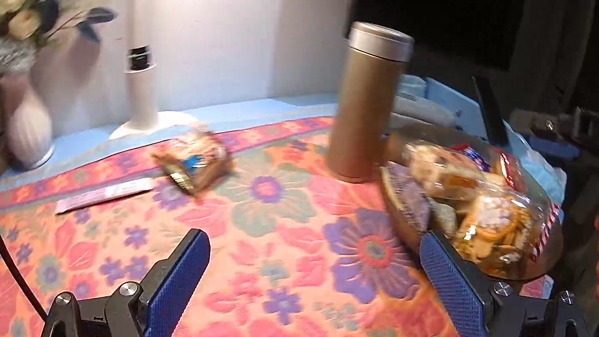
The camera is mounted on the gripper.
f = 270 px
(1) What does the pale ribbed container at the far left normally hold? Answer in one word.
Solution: Flowers
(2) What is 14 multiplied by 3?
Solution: 14 multiplied by 3 is 42.
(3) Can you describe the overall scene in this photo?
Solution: A table with a colorful floral cloth holds a basket of wrapped snacks, a tall metallic-looking flask, a separate snack packet and a thin pale stick-shaped packet. A vase of flowers and a white stand are at the back left, and two dark gripper fingers with blue pads reach in from the bottom.
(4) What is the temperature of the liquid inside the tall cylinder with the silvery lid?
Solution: Can't tell from the photo.
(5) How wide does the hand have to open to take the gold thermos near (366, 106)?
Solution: Just about 0.067 m.
